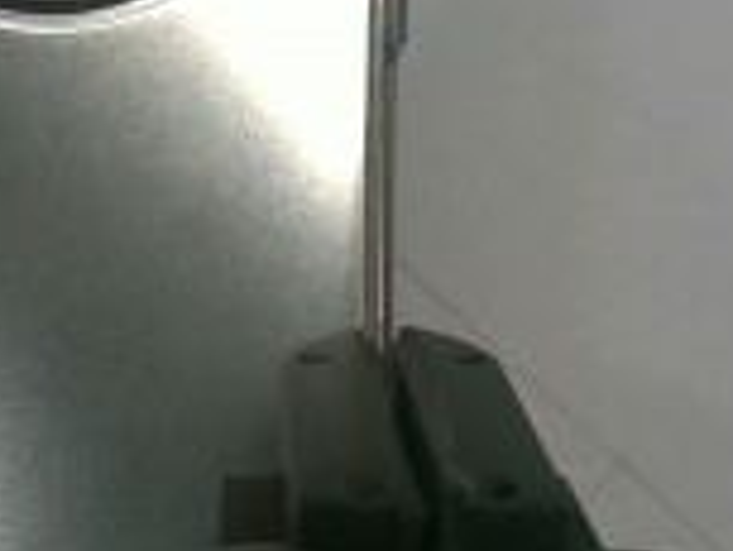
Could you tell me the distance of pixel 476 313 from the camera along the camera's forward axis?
144mm

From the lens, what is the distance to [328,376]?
9.1 cm

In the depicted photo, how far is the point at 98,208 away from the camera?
3.86 inches

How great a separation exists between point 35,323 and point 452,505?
44 millimetres

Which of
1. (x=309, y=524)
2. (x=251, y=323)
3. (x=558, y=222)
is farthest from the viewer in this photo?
(x=558, y=222)

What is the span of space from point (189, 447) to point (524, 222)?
0.071 m

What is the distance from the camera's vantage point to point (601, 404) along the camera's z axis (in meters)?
0.139

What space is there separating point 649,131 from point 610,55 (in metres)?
0.013

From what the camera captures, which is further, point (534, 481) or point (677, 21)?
point (677, 21)

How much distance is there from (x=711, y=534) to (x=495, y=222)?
0.164ft

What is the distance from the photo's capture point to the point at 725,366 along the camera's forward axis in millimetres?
141

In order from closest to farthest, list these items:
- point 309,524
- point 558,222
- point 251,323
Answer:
point 309,524 < point 251,323 < point 558,222

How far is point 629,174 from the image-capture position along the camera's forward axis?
0.150m

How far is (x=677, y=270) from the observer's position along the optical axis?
14.6cm

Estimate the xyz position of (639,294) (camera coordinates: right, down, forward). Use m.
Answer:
(0.037, 0.003, 0.145)

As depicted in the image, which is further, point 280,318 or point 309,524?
point 280,318

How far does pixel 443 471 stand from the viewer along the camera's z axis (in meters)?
0.079

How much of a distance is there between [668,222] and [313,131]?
0.066m

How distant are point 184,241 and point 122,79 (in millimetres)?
18

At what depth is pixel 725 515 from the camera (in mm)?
135

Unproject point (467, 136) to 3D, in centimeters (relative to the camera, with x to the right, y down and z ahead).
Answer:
(1.4, -1.9, 15.2)

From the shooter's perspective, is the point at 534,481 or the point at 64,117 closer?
the point at 534,481

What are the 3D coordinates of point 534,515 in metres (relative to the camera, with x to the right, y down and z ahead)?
(0.012, 0.017, 0.075)
